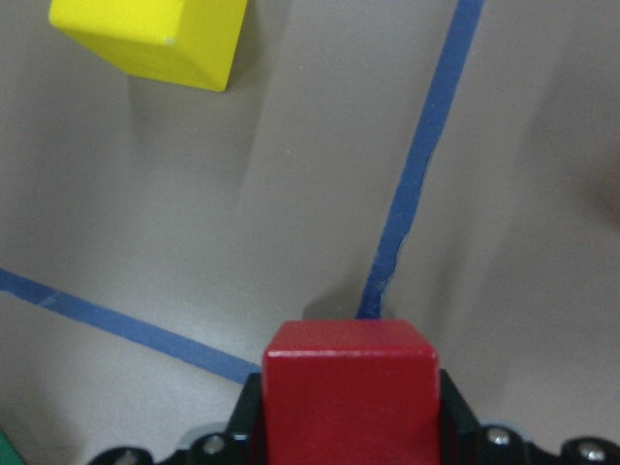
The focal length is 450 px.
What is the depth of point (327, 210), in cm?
18.3
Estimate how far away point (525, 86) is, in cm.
17.1
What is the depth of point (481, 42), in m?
0.17
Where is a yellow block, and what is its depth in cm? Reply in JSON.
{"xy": [170, 41], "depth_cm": 14.5}
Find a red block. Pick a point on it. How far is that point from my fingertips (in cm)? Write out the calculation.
Where the fingertips would meet: pixel (345, 394), depth ~ 16.0 cm
Red block: pixel (352, 385), depth ~ 12.7 cm
Forward = object depth - fingertip depth = 12.7 - 16.0 = -3.3 cm
Right of the fingertips ~ 0.0 cm
Down from the fingertips ~ -1.5 cm
Straight-line distance = sqrt(forward**2 + right**2 + down**2) = sqrt((-3.3)**2 + 0.0**2 + (-1.5)**2) = 3.6 cm
